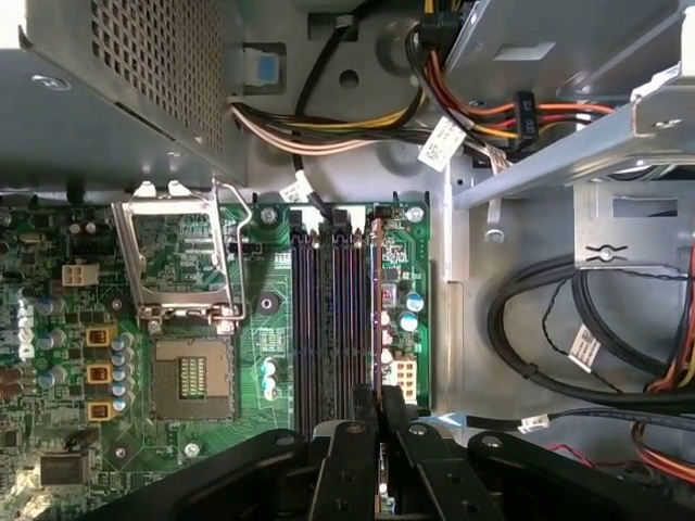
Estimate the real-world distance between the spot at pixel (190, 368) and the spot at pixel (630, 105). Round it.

20 centimetres

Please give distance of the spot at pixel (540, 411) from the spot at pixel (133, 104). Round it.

23 centimetres

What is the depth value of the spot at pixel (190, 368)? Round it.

21 centimetres

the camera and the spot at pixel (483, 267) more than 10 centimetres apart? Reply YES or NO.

YES

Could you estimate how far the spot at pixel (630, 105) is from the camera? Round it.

8 centimetres

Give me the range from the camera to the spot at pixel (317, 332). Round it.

21 centimetres

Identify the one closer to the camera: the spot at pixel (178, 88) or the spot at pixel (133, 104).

The spot at pixel (133, 104)

